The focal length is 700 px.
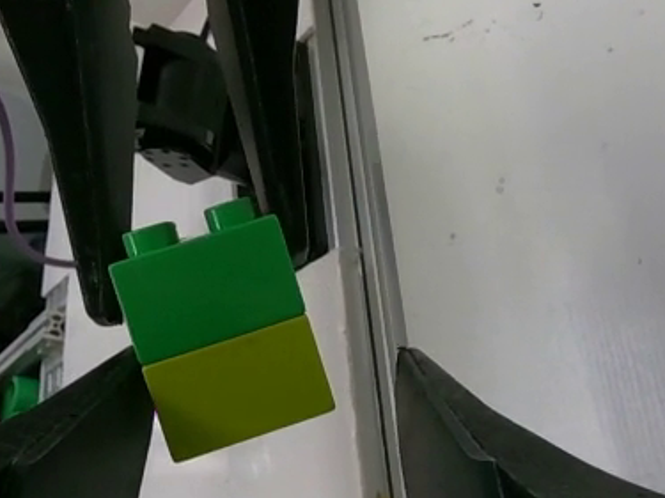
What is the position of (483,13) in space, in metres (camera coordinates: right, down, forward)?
(0.092, -0.144, 0.434)

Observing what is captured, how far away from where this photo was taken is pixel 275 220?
12.6 cm

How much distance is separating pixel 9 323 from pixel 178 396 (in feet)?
8.767

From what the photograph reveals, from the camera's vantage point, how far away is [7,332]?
7.547 ft

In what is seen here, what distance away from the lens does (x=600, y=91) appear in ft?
1.172

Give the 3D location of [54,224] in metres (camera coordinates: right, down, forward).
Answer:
(-0.411, -0.036, 1.009)

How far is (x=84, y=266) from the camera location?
0.425 feet

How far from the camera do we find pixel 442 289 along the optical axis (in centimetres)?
40.4

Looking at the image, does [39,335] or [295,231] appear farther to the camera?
[39,335]

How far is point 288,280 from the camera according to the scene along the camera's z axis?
126mm

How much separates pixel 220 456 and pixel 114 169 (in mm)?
440

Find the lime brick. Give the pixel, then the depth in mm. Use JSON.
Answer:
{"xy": [242, 383], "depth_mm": 125}

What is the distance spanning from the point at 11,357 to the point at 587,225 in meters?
0.820

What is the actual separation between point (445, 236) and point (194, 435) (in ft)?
0.998

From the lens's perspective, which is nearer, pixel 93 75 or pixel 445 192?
pixel 93 75

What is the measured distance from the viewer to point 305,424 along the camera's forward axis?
1.513 ft

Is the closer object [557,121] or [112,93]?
[112,93]

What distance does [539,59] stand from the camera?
39.2 centimetres
